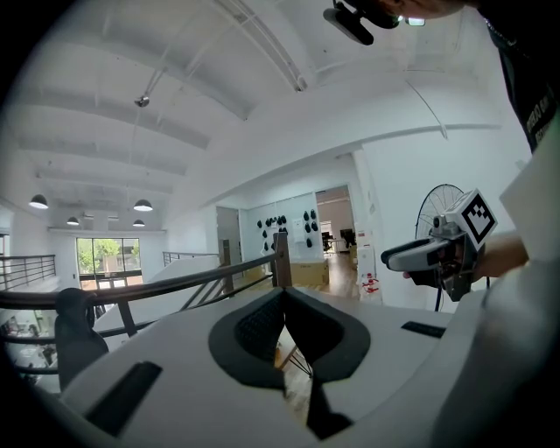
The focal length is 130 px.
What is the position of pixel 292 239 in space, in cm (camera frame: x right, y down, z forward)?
(32.4, 46.8, 371.7)

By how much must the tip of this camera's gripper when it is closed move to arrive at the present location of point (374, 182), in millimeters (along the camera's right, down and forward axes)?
(943, -470, 1050)

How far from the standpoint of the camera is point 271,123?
5.906 feet

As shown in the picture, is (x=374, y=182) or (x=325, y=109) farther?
(x=325, y=109)

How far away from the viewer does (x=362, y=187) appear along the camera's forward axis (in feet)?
7.790

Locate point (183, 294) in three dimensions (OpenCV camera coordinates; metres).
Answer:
(-1.600, 1.171, 1.706)

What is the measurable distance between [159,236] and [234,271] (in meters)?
6.628

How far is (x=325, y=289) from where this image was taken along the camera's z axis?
253.6 cm

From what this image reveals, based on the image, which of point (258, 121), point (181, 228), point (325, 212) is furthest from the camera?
point (325, 212)

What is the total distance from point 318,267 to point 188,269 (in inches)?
101.87

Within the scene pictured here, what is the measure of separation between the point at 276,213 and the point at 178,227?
3.756 metres

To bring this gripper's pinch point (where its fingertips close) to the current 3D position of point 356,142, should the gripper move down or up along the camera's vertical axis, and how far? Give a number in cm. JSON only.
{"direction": "up", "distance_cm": 95.5}

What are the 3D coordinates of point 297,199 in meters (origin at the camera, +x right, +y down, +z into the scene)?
(0.450, -0.685, 3.713)

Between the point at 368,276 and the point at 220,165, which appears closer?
the point at 368,276

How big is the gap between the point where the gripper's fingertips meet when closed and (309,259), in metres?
3.390

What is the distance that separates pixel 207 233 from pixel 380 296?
147.47 inches

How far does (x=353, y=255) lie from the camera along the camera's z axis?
359.6 cm

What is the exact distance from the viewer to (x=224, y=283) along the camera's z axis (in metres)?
2.415

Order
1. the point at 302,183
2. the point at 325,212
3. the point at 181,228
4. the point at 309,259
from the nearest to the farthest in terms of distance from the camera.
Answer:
the point at 309,259
the point at 302,183
the point at 181,228
the point at 325,212

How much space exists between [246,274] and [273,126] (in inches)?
158.40

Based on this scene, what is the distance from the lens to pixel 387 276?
3.918ft

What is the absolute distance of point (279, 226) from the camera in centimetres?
395.1

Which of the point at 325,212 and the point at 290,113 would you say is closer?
the point at 290,113

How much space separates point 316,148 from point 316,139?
12.6 centimetres

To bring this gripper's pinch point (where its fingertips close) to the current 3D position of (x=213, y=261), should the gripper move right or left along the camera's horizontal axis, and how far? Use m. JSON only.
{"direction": "left", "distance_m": 1.324}

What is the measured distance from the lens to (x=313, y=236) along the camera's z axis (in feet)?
11.190

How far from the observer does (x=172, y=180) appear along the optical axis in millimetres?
3664
